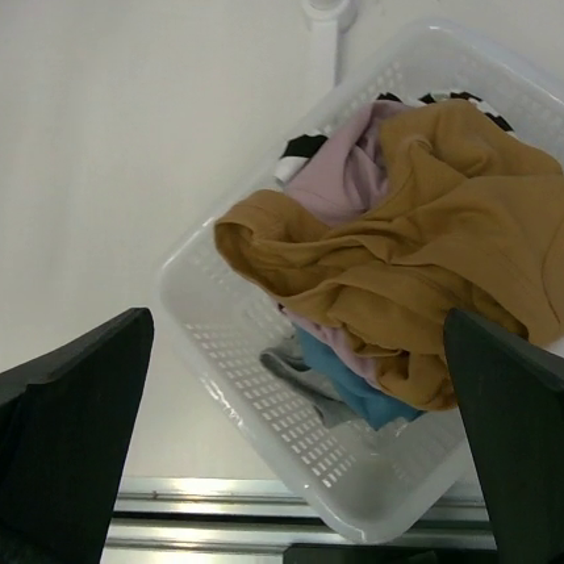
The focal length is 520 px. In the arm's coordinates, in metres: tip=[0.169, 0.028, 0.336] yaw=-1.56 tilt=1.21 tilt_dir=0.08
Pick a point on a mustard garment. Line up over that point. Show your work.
Mustard garment: at (483, 229)
Where the gripper would land: (364, 388)
Offset right in the image ≈ 0.081 m
Offset up in the image ≈ 0.080 m
Image right, in the arm's axes = (cos(yaw), sin(yaw)) = (cos(-1.56), sin(-1.56)) = (0.011, -1.000)
Image up, in the arm's axes = (-sin(yaw), cos(yaw)) = (1.000, 0.011)
Move = offset right * image right + offset up * image up = 0.081 * (0.011, -1.000) + 0.080 * (1.000, 0.011) = (0.081, -0.080) m
New position = tip + move = (0.169, 0.028) + (0.081, -0.080) = (0.250, -0.052) m
Distance to move = sqrt(0.081^2 + (-0.080)^2) = 0.114 m
Lined up already (within 0.02 m)? 0.114 >= 0.02, so no
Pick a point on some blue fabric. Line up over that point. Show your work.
Blue fabric: at (377, 406)
Where the gripper would land: (364, 388)
Offset right in the image ≈ 0.009 m
Offset up in the image ≈ -0.013 m
Image right, in the arm's axes = (cos(yaw), sin(yaw)) = (cos(-1.56), sin(-1.56)) = (0.011, -1.000)
Image up, in the arm's axes = (-sin(yaw), cos(yaw)) = (1.000, 0.011)
Move = offset right * image right + offset up * image up = 0.009 * (0.011, -1.000) + (-0.013) * (1.000, 0.011) = (-0.013, -0.009) m
New position = tip + move = (0.169, 0.028) + (-0.013, -0.009) = (0.156, 0.019) m
Distance to move = sqrt((-0.013)^2 + (-0.009)^2) = 0.016 m
Lined up already (within 0.02 m)? 0.016 < 0.02, so yes
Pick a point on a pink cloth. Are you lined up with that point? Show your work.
Pink cloth: at (342, 183)
Where the gripper would land: (364, 388)
Offset right in the image ≈ -0.005 m
Offset up in the image ≈ 0.136 m
Image right, in the arm's axes = (cos(yaw), sin(yaw)) = (cos(-1.56), sin(-1.56)) = (0.011, -1.000)
Image up, in the arm's axes = (-sin(yaw), cos(yaw)) = (1.000, 0.011)
Move = offset right * image right + offset up * image up = -0.005 * (0.011, -1.000) + 0.136 * (1.000, 0.011) = (0.136, 0.006) m
New position = tip + move = (0.169, 0.028) + (0.136, 0.006) = (0.305, 0.034) m
Distance to move = sqrt(0.136^2 + 0.006^2) = 0.136 m
Lined up (within 0.02 m)? 0.136 >= 0.02, so no
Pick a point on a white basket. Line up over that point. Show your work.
White basket: at (368, 481)
Where the gripper would land: (364, 388)
Offset right in the image ≈ -0.001 m
Offset up in the image ≈ -0.066 m
Image right, in the arm's axes = (cos(yaw), sin(yaw)) = (cos(-1.56), sin(-1.56)) = (0.011, -1.000)
Image up, in the arm's axes = (-sin(yaw), cos(yaw)) = (1.000, 0.011)
Move = offset right * image right + offset up * image up = -0.001 * (0.011, -1.000) + (-0.066) * (1.000, 0.011) = (-0.066, 0.000) m
New position = tip + move = (0.169, 0.028) + (-0.066, 0.000) = (0.103, 0.028) m
Distance to move = sqrt((-0.066)^2 + 0.000^2) = 0.066 m
Lined up already (within 0.02 m)? 0.066 >= 0.02, so no
